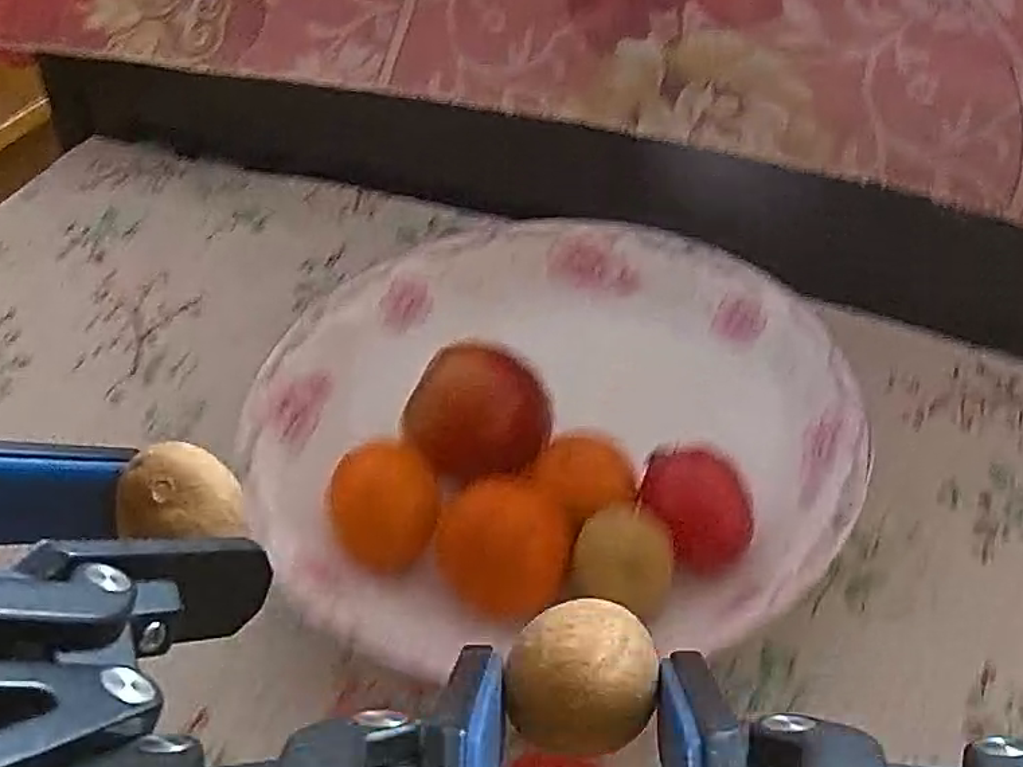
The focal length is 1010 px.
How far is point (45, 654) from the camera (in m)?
0.108
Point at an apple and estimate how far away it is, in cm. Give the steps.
Pixel: (476, 406)
Endpoints: (428, 366), (527, 465)
Apparent size = √((527 − 428)² + (465 − 366)²) = 140 px
Actual size ≈ 3.9 cm
Depth = focal length × actual size / apparent size = 1010 × 3.9 / 140 = 28.1 cm
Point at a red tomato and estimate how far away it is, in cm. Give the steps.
Pixel: (698, 507)
Endpoints: (668, 449), (734, 564)
Apparent size = √((734 − 668)² + (564 − 449)²) = 133 px
Actual size ≈ 3.6 cm
Depth = focal length × actual size / apparent size = 1010 × 3.6 / 133 = 27.3 cm
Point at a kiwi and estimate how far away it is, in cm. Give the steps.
Pixel: (624, 560)
Endpoints: (575, 543), (672, 574)
Apparent size = √((672 − 575)² + (574 − 543)²) = 102 px
Actual size ≈ 2.6 cm
Depth = focal length × actual size / apparent size = 1010 × 2.6 / 102 = 25.7 cm
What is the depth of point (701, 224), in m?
0.366
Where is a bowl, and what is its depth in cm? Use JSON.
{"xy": [702, 302], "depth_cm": 33.0}
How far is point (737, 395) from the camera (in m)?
0.314
